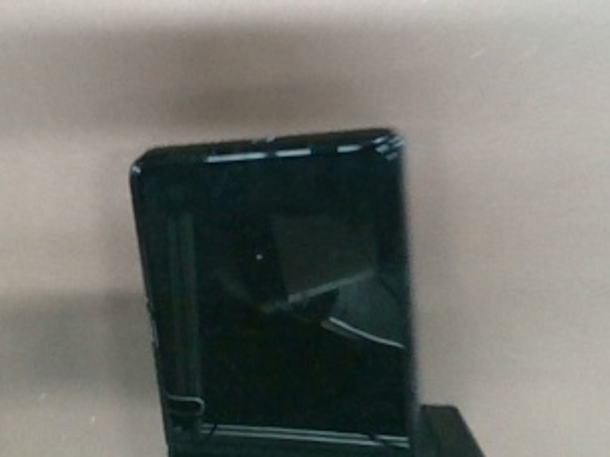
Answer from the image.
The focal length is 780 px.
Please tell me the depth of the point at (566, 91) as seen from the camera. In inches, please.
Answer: About 8 in.
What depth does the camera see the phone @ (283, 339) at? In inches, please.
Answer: It's 8 in away.
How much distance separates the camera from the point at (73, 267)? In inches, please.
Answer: Approximately 9 in.
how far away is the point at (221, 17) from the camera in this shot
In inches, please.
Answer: It's about 8 in away.
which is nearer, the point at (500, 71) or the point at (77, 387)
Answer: The point at (500, 71) sits closer.
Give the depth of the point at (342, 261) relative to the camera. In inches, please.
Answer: 8 in or so.
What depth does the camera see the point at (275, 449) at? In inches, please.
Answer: Its depth is about 8 in.
